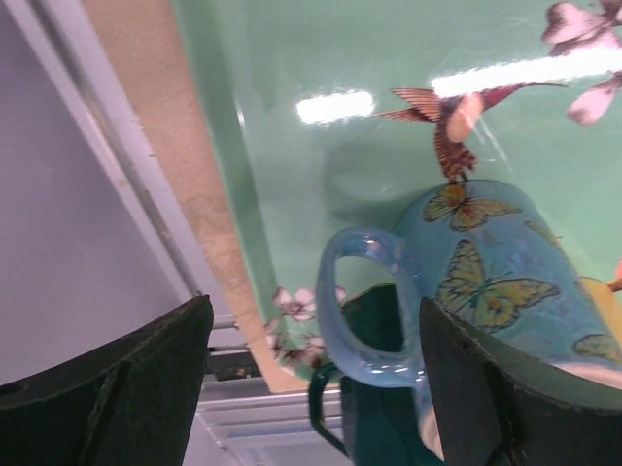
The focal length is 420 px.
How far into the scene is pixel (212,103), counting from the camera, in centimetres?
about 18.1 cm
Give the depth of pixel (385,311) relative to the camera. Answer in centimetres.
about 26.0 cm
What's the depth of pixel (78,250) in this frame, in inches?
about 9.7 in
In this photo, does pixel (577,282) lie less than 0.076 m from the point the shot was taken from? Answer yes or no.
no
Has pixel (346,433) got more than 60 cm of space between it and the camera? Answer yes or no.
no
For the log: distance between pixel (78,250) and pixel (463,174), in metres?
about 0.218 m
